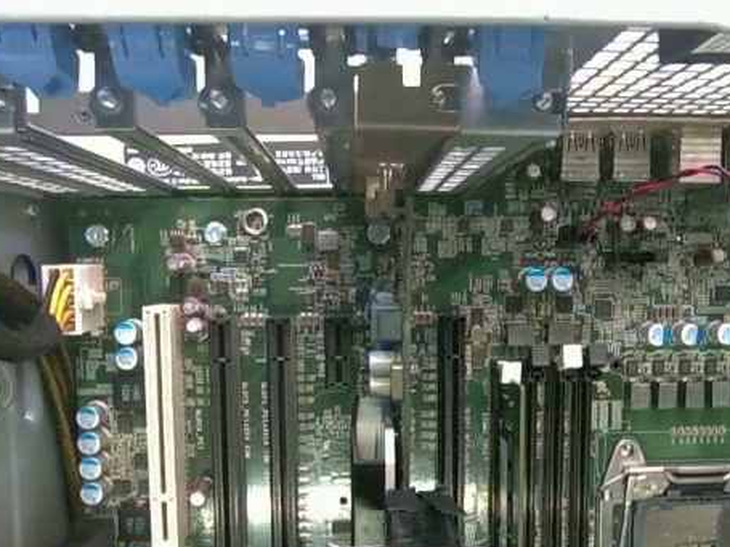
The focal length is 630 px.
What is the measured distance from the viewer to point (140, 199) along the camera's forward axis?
228 millimetres

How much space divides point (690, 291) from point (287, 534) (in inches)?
6.89

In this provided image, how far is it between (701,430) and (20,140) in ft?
0.776

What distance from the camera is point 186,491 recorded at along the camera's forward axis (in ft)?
0.739

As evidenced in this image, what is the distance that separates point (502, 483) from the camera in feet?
0.750

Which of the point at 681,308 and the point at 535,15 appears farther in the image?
the point at 681,308

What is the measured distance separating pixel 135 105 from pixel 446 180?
0.319 feet

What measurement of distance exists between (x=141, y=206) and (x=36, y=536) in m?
0.118

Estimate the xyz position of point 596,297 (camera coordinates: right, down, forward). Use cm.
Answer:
(8.5, 0.9, 23.0)

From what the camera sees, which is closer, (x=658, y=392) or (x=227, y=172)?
(x=227, y=172)

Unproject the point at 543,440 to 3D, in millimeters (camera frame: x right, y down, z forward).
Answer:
(66, 62, 229)

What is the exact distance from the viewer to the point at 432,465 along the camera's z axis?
22.8cm

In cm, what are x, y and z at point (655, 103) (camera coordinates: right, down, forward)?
(8.3, -4.8, 17.9)

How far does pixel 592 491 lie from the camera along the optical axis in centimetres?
22.9

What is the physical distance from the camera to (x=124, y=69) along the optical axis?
108 mm

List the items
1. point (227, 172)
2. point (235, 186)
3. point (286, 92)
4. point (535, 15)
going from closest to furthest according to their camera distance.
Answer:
1. point (535, 15)
2. point (286, 92)
3. point (227, 172)
4. point (235, 186)

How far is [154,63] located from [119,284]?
0.137 m

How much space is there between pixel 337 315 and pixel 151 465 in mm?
83

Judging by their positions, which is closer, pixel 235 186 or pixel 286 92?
pixel 286 92

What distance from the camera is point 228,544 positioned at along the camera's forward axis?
227 mm

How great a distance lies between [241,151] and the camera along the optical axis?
15.0 centimetres

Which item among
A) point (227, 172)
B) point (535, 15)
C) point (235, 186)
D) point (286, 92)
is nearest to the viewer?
point (535, 15)

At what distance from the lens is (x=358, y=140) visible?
0.129 m
